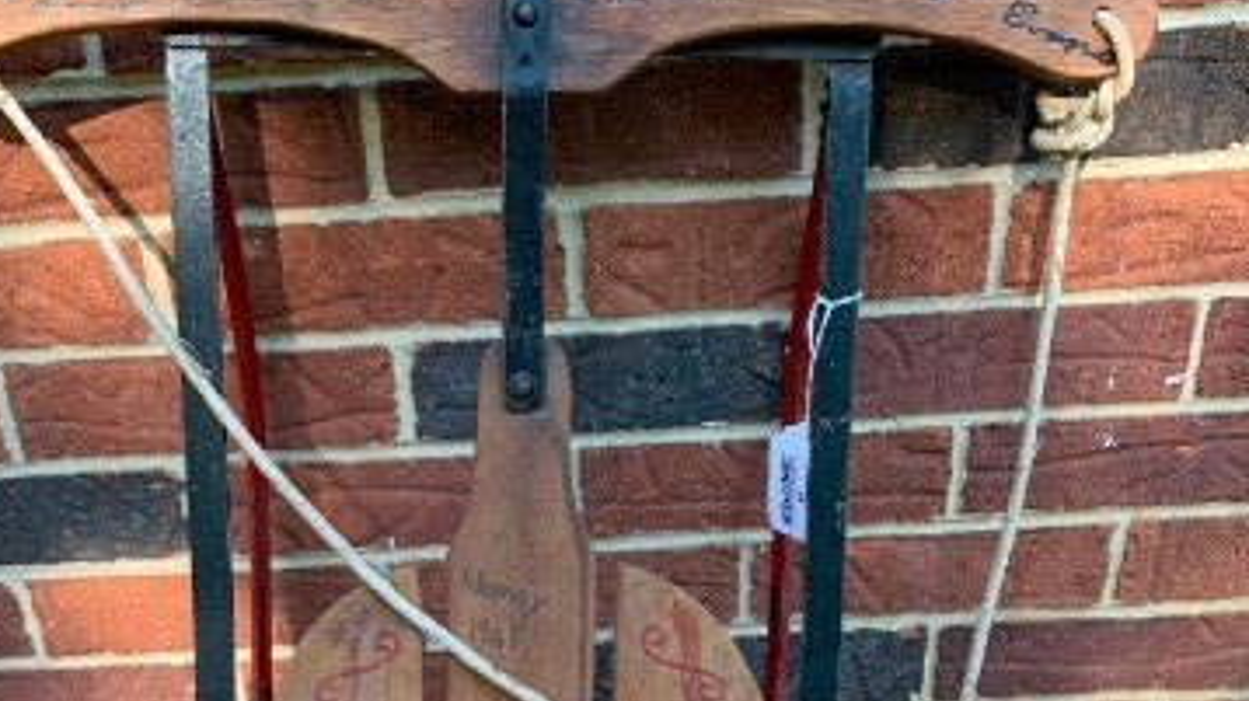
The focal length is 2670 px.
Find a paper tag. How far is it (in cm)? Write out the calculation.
Position in the image: (790, 483)
Edge pixels: (790, 538), (793, 423)
Size in pixels = sqrt((793 - 790)**2 + (538 - 423)**2) = 115 px
Physical size ~ 5.1 cm
Depth = focal length * physical size / size in pixels = 2670 * 5.1 / 115 = 118.4 cm
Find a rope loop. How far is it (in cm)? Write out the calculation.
Position in the image: (1093, 106)
Edge pixels: (1055, 151), (1128, 33)
Size in pixels = sqrt((1128 - 1055)**2 + (151 - 33)**2) = 139 px
Physical size ~ 6.0 cm
Depth = focal length * physical size / size in pixels = 2670 * 6.0 / 139 = 115.3 cm
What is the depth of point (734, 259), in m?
1.26
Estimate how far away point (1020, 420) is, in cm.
131.3
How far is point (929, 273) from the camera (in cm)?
126.8
